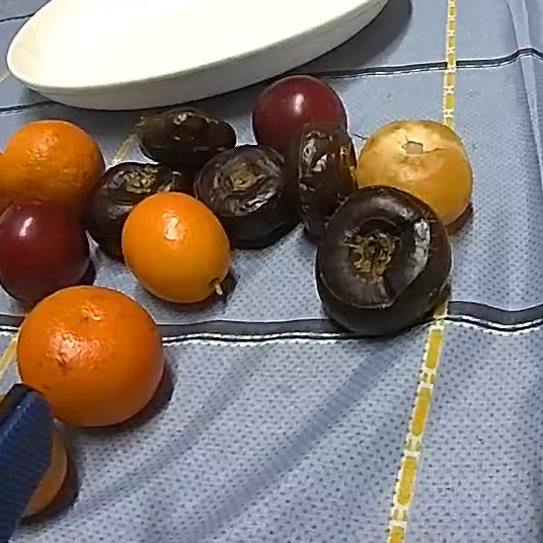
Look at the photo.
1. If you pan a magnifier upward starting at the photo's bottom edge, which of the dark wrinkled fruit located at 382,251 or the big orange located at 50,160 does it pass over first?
The dark wrinkled fruit.
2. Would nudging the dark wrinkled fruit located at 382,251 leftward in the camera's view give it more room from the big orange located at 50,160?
No.
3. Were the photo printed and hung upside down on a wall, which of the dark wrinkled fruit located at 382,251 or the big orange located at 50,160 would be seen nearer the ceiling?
The dark wrinkled fruit.
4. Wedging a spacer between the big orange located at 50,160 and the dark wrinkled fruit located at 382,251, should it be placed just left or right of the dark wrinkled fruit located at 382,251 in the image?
Left.
